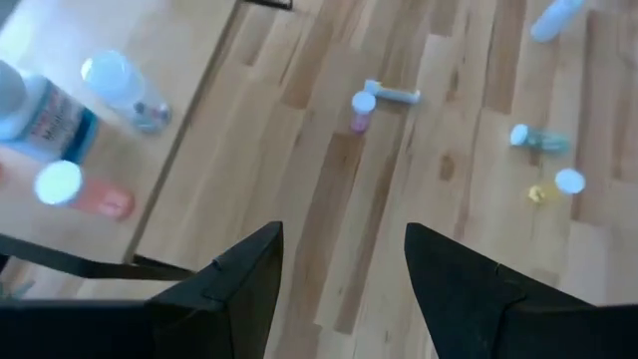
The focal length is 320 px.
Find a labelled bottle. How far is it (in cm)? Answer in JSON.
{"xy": [47, 123], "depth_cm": 21.2}
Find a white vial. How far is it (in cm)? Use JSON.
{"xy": [114, 79], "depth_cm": 21.0}
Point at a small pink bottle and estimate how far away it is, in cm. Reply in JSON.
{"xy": [65, 187], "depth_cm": 18.4}
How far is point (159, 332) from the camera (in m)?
0.04
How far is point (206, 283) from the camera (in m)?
0.07
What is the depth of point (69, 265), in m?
0.20
